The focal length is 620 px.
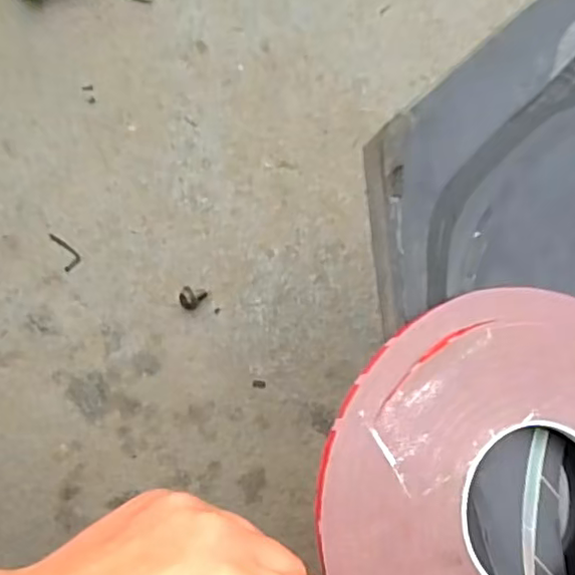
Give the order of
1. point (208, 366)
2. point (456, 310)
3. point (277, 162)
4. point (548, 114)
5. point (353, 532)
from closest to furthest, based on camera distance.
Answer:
point (353, 532)
point (456, 310)
point (548, 114)
point (208, 366)
point (277, 162)

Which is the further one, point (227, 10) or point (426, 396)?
point (227, 10)

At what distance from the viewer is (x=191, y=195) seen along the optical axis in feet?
1.886

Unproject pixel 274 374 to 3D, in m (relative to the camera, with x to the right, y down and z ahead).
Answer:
(-0.011, 0.077, 0.533)

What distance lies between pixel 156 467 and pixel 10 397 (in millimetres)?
134

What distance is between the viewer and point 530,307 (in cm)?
28.7

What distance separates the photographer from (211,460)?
0.503m

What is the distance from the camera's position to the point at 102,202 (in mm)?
564

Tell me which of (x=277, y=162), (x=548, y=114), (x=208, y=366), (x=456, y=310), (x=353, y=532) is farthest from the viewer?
(x=277, y=162)

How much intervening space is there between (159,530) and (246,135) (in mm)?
449

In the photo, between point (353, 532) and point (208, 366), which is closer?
point (353, 532)

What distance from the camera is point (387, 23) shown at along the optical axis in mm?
647

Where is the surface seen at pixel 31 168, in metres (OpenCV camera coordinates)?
(-0.224, -0.100, 0.566)

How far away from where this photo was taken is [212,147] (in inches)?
23.36

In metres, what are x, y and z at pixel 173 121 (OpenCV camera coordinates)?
(-0.104, -0.144, 0.595)

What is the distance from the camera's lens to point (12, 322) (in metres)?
0.522

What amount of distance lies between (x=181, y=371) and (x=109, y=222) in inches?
5.77

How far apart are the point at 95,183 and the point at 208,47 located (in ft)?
0.549

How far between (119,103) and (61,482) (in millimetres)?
338

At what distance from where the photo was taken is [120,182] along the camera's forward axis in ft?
1.876

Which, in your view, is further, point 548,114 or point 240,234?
point 240,234

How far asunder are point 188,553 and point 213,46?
526 millimetres

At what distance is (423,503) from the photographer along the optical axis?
0.251m
